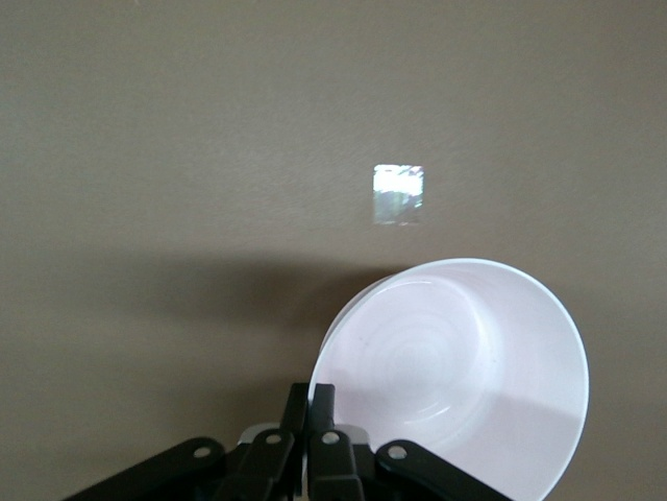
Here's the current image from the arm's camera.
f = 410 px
How far does the camera sit from the spot located at 459,365? -> The spot located at 459,365 sits about 198 millimetres away.
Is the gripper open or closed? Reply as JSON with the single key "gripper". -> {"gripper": "closed"}
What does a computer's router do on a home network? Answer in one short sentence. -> It passes data between the devices at home and the internet.
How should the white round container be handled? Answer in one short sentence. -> Hold it gently by the rim so that its thin wall doesn't bend.
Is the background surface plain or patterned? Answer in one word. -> Plain
